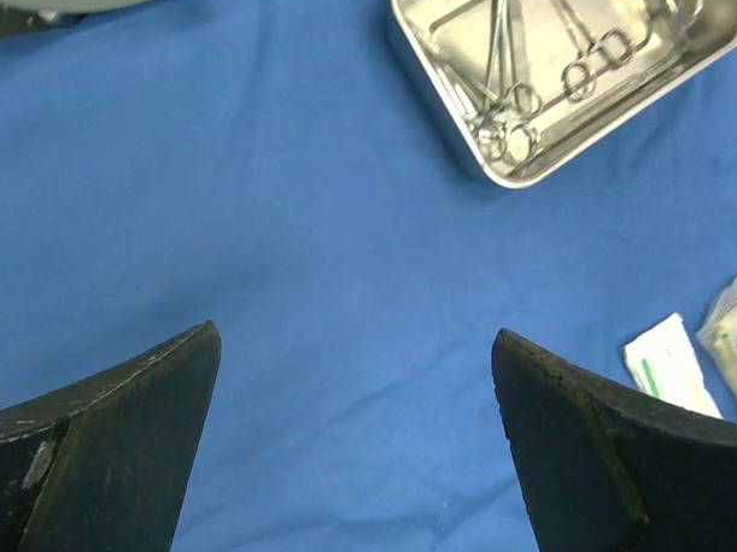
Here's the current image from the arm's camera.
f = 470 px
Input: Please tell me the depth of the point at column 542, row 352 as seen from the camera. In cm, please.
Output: ~12 cm
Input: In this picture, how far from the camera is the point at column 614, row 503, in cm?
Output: ~8 cm
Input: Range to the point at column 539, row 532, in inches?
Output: ~4 in
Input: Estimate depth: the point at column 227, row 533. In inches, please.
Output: ~12 in
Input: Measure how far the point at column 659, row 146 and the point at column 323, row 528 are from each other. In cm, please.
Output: ~38 cm
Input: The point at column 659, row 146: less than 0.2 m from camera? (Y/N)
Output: N
